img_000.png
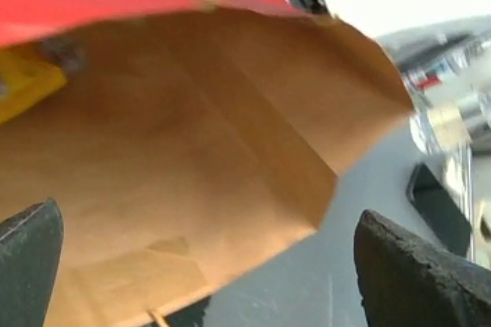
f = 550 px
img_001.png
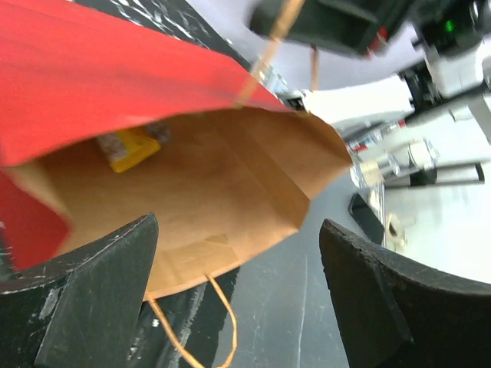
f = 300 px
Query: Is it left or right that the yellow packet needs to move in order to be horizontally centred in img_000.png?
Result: right
